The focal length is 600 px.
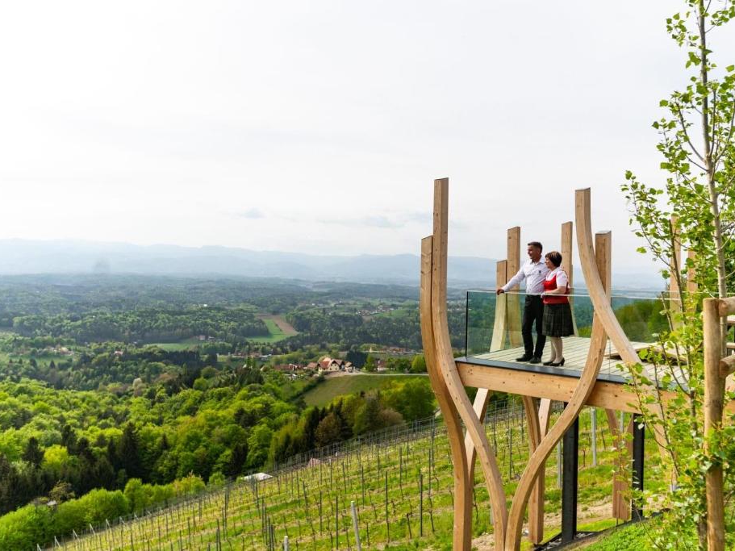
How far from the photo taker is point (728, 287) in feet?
20.3

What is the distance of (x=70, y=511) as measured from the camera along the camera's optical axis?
46955mm

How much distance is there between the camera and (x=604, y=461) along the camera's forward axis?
14614 millimetres

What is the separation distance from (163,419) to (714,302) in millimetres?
75839

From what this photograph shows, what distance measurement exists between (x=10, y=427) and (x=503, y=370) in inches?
3044

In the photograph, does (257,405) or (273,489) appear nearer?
(273,489)

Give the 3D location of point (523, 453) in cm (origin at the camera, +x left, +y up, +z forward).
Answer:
(-494, -566, 1921)

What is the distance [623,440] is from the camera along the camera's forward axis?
3.95 m

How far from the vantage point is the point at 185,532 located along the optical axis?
2643 cm

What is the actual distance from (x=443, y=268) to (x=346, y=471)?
20.2 m

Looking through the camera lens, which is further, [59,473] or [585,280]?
[59,473]

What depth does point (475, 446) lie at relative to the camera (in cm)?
667

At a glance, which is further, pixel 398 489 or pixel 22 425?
pixel 22 425

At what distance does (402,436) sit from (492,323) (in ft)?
86.8

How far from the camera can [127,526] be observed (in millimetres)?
38555

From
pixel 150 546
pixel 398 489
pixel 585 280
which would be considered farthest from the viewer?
pixel 150 546

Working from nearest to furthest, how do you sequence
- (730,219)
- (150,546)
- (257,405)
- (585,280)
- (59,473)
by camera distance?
1. (730,219)
2. (585,280)
3. (150,546)
4. (59,473)
5. (257,405)

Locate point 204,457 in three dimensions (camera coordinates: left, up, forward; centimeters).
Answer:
(1650, -1846, 6073)

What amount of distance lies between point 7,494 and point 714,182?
63773 mm

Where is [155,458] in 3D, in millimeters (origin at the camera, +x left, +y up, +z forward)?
(21607, -18650, 60986)

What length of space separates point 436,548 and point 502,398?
34141 mm

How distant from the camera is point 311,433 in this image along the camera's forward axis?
186 ft

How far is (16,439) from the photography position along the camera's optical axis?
65359 millimetres
